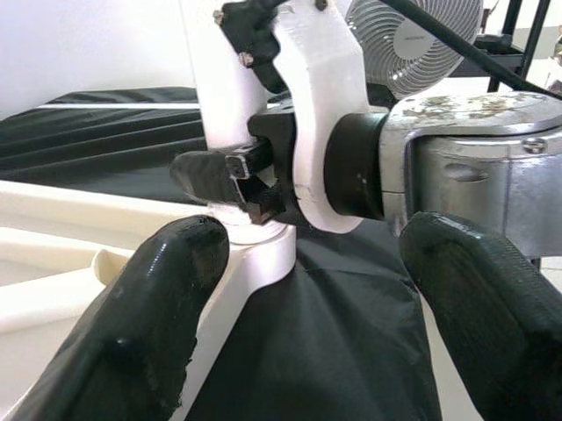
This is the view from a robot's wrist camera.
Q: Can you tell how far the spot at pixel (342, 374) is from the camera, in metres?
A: 0.188 metres
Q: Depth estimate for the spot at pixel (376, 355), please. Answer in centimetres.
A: 19.5 centimetres
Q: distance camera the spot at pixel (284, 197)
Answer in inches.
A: 5.9 inches
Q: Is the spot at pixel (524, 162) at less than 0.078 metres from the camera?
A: No
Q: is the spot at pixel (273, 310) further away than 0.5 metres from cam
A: No
